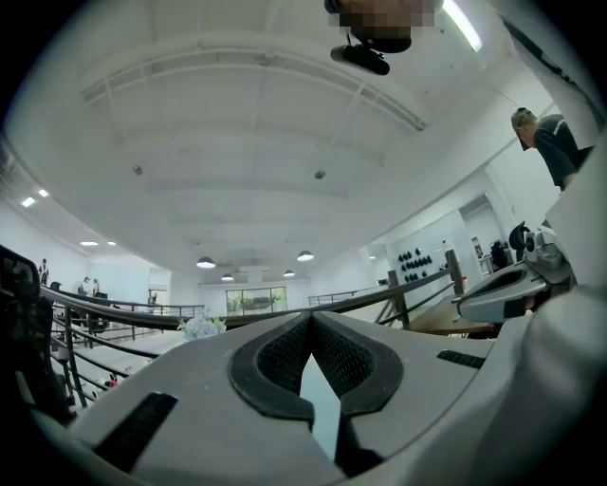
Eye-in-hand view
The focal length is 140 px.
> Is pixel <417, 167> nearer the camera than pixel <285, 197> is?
Yes.
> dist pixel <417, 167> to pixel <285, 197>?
Approx. 315 cm.
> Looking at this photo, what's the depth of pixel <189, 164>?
Approx. 215 cm.
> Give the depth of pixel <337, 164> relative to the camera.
Approx. 291 cm.
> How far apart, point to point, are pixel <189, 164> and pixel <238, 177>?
Approx. 105 cm.
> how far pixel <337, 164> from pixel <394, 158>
Approx. 140 cm.
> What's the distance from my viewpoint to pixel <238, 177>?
Approx. 277 cm.
